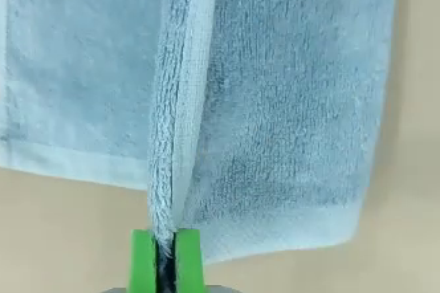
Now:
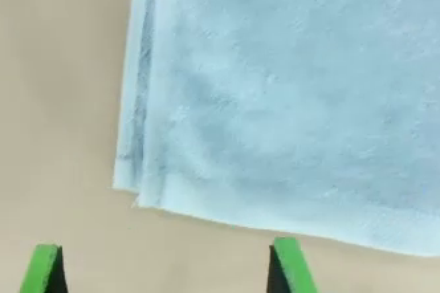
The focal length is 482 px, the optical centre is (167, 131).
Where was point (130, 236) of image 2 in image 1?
[13, 206]
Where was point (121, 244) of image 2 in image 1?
[7, 213]
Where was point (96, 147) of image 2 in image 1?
out of view
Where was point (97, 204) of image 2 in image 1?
out of view
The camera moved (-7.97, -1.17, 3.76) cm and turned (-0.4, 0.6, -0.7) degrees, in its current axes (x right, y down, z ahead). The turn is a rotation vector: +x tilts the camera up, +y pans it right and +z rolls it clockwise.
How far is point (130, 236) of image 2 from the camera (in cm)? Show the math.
In image 1: (13, 206)
Lens distortion: too large to triangulate
Depth by eye ≈ 24.7 cm
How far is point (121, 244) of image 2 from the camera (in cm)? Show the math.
In image 1: (7, 213)
Lens distortion: too large to triangulate
Depth by eye ≈ 25.0 cm
